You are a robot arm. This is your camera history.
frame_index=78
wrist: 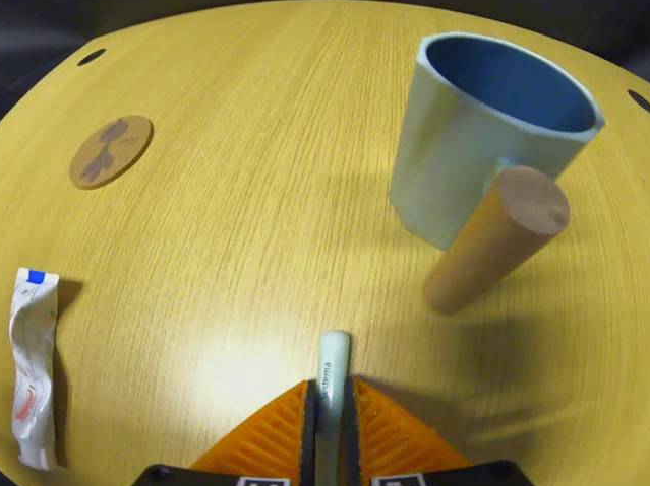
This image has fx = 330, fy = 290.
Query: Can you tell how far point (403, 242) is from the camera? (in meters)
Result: 0.182m
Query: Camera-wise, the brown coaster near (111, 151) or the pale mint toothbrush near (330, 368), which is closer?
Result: The pale mint toothbrush
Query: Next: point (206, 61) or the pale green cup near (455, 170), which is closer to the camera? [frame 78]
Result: The pale green cup near (455, 170)
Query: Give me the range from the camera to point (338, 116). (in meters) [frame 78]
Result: 0.232m
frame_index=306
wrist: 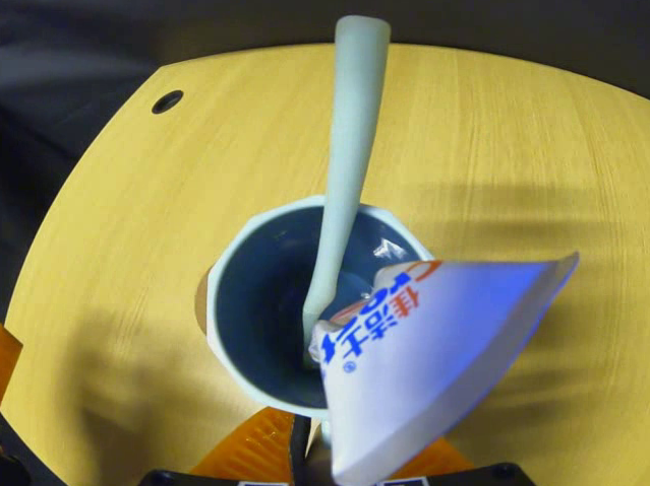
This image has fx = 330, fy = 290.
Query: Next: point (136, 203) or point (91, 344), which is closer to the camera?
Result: Point (91, 344)
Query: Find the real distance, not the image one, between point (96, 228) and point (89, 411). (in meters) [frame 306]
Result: 0.238m
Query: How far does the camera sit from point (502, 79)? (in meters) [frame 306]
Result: 0.296m
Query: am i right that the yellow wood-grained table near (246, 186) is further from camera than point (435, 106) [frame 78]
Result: Yes
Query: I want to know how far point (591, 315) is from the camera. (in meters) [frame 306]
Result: 0.178m
